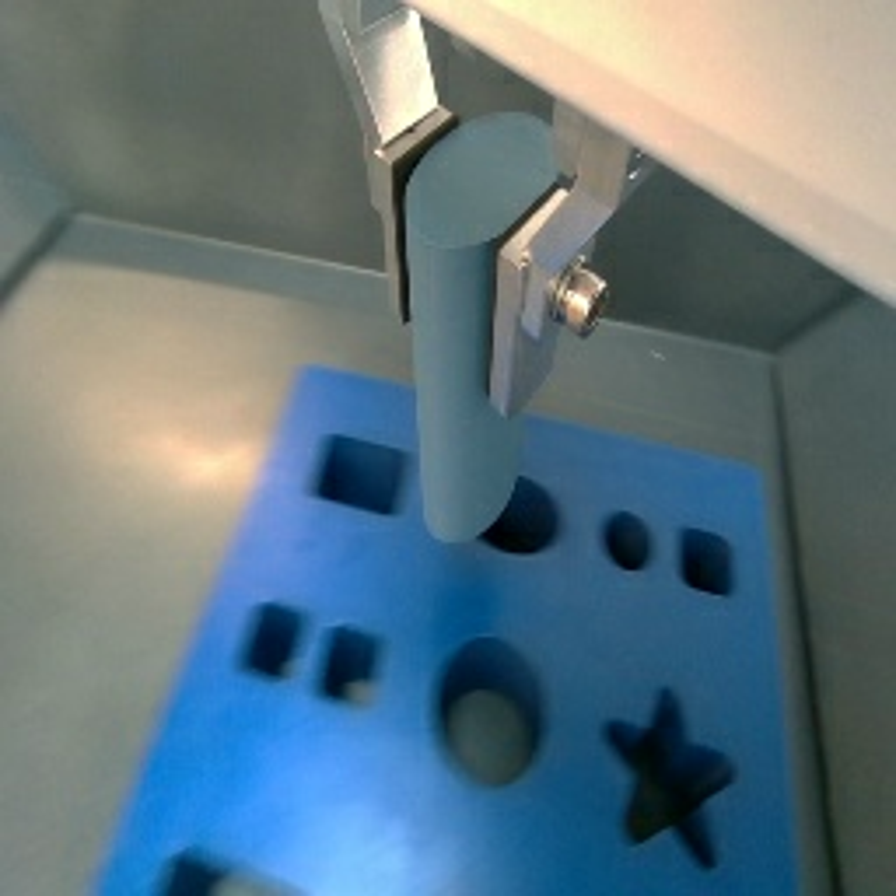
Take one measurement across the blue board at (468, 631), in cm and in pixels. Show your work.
Physical span ≈ 23.6 cm
Edges: (197, 631), (775, 631)
Span in the image = 775 - 197 = 578 px
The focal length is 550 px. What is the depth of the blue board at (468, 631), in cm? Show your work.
Distance = focal length * physical span / span in the image = 550 * 23.6 / 578 = 22.5 cm
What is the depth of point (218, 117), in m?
0.364
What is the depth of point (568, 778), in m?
0.196
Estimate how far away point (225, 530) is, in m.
0.304
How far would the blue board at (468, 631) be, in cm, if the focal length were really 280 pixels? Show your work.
Distance = focal length * physical span / span in the image = 280 * 23.6 / 578 = 11.4 cm
